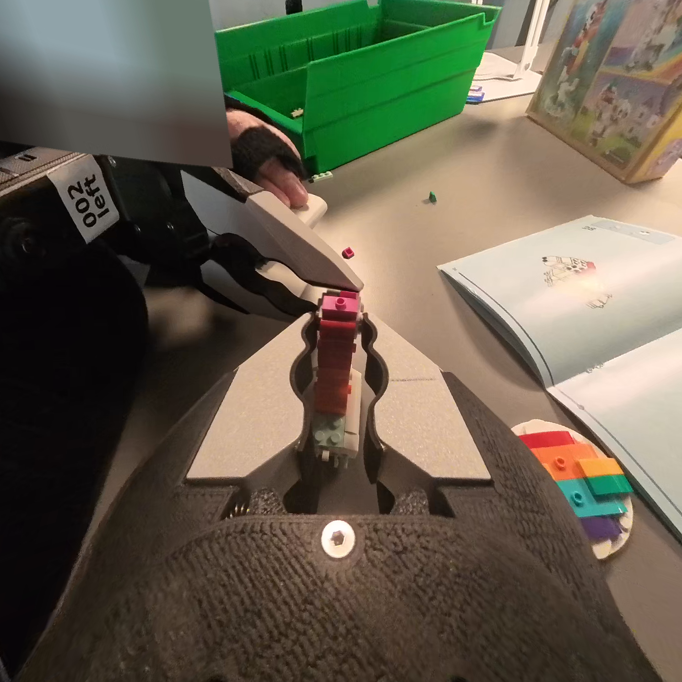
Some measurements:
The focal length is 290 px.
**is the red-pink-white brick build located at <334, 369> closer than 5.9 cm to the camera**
No

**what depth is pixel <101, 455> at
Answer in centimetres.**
17.0 cm

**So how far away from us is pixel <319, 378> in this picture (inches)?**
5.6 in

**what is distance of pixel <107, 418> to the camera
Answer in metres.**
0.179 m

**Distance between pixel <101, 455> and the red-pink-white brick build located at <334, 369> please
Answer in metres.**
0.153 m

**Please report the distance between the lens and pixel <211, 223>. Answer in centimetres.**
14.8 cm

